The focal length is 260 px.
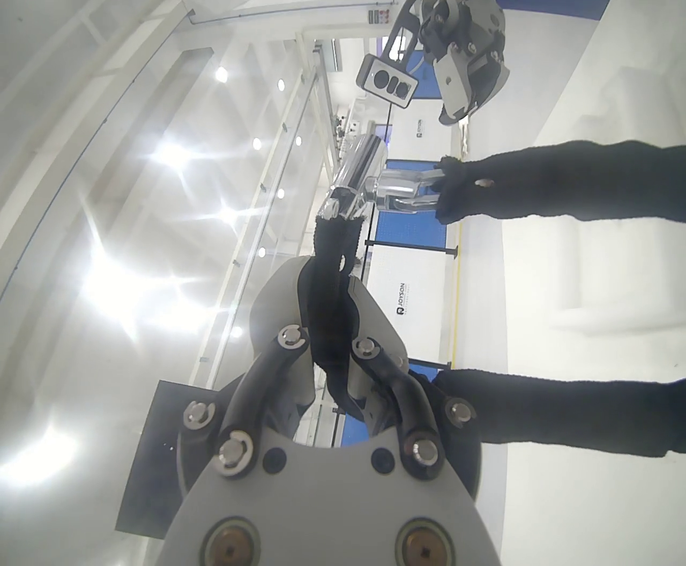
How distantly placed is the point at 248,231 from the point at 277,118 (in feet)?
7.911

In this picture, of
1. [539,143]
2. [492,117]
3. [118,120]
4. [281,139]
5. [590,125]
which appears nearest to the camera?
[590,125]

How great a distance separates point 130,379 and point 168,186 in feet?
9.106

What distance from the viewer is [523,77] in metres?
1.919

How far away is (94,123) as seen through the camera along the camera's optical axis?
3435 mm

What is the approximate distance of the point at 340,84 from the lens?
17.975 feet

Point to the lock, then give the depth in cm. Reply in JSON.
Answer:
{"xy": [358, 165], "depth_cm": 11.0}

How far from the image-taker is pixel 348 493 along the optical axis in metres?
0.053

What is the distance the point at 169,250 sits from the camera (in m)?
3.682

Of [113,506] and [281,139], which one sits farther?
[281,139]

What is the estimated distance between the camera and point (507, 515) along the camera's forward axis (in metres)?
0.384

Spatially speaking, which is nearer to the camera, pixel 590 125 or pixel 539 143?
pixel 590 125

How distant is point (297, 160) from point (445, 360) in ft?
15.009

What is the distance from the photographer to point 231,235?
14.063 ft

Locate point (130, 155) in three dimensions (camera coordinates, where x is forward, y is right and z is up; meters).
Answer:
(3.632, -3.008, 1.900)

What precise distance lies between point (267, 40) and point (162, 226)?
3.645 metres

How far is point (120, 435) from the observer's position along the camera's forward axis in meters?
3.283

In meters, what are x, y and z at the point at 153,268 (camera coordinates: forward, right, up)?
(3.560, -2.544, 0.204)
